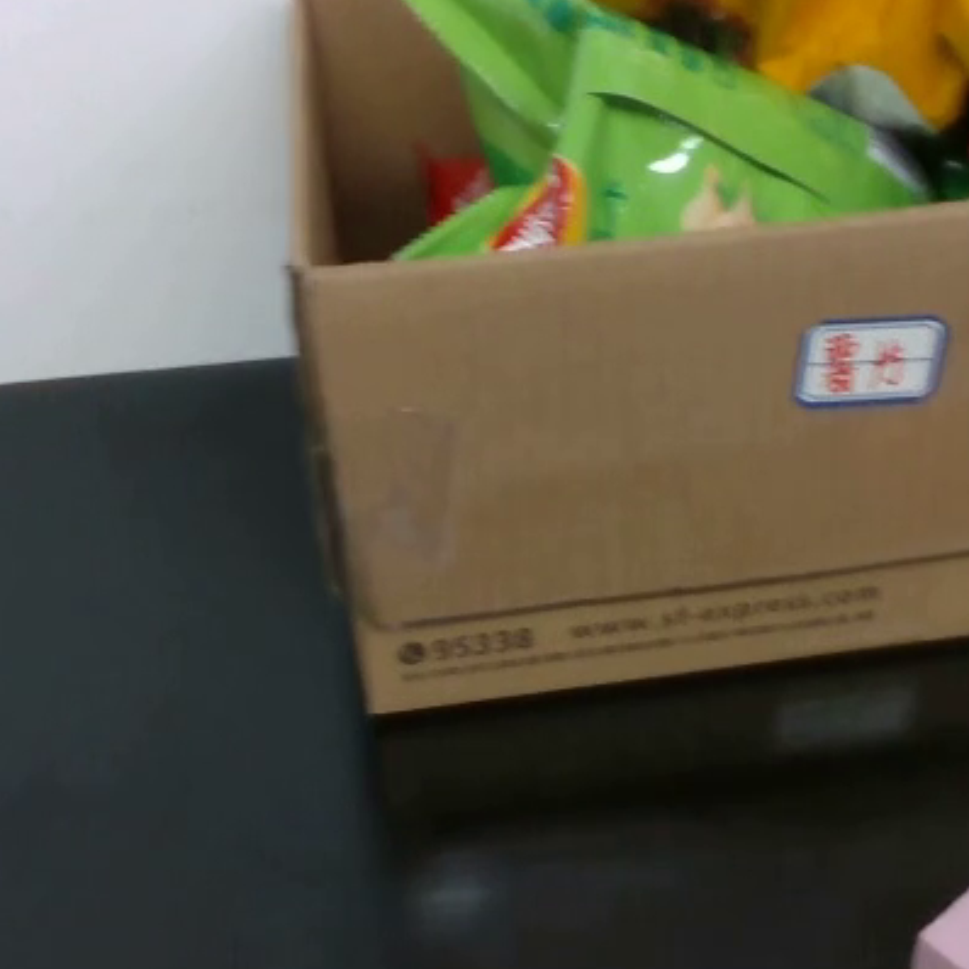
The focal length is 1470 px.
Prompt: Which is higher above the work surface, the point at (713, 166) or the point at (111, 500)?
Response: The point at (713, 166)

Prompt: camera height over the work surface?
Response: ~0.320 m

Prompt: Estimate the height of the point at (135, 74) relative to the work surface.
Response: ~0.123 m

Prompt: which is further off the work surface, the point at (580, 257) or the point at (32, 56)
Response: The point at (580, 257)

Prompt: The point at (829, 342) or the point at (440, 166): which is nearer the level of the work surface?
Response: The point at (440, 166)

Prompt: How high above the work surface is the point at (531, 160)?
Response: ~0.154 m

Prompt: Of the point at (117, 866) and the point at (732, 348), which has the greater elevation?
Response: The point at (732, 348)

